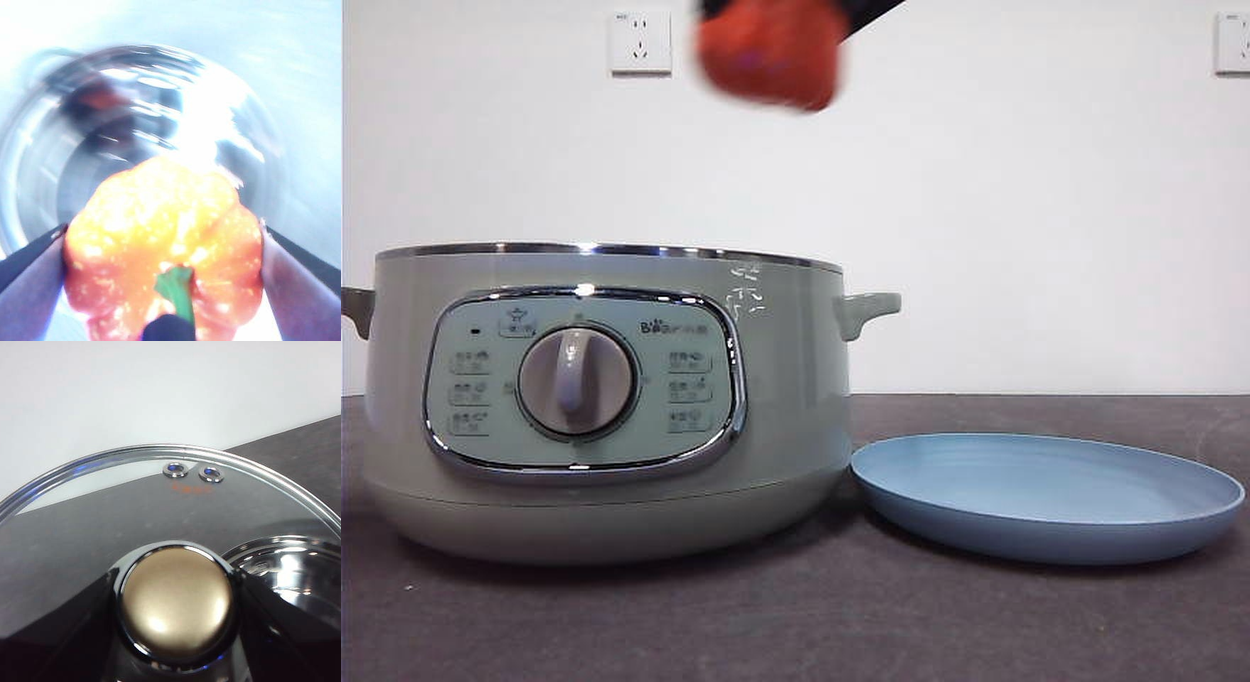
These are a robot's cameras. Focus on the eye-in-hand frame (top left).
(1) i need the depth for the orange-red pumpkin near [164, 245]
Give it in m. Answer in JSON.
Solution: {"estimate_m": 0.100}
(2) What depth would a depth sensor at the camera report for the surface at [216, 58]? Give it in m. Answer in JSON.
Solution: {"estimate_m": 0.445}
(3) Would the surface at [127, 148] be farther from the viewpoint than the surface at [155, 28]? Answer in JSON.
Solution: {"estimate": false}
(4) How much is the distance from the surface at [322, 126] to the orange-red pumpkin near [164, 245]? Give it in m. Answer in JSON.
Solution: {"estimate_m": 0.388}
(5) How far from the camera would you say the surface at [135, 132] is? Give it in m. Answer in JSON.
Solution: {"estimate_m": 0.368}
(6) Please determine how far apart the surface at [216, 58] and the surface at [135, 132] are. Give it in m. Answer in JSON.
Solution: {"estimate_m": 0.170}
